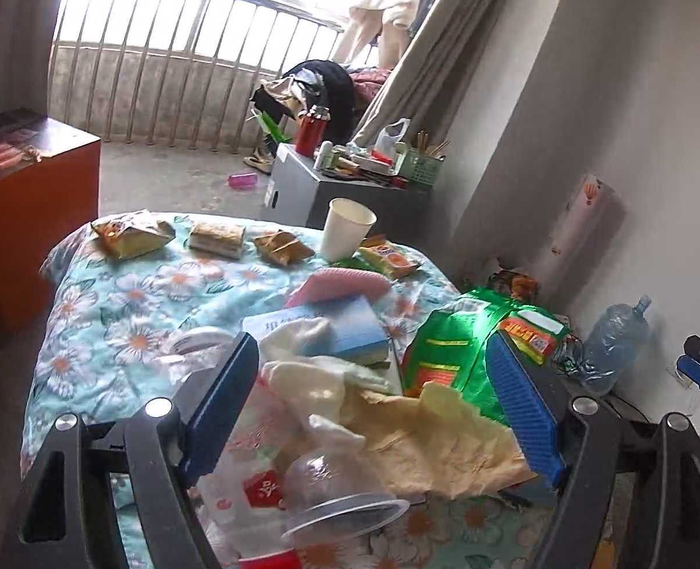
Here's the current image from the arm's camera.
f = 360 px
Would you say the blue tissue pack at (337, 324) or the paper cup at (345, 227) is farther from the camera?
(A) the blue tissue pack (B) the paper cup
(B) the paper cup

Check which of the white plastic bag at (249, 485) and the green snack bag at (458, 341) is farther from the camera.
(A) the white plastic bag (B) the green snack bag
(B) the green snack bag

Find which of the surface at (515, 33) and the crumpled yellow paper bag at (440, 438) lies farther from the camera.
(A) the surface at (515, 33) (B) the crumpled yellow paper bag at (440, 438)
(A) the surface at (515, 33)

